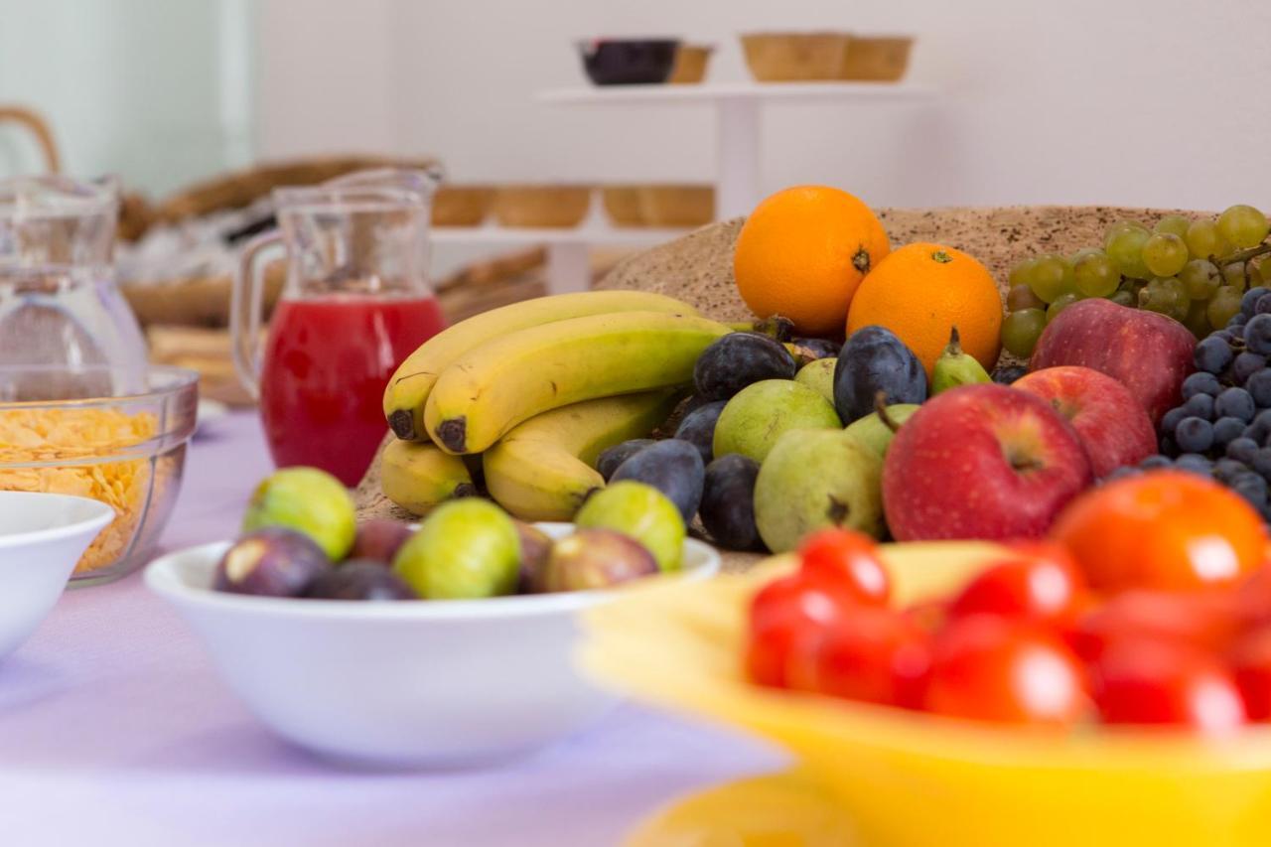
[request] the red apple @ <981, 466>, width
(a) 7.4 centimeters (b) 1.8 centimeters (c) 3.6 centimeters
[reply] a
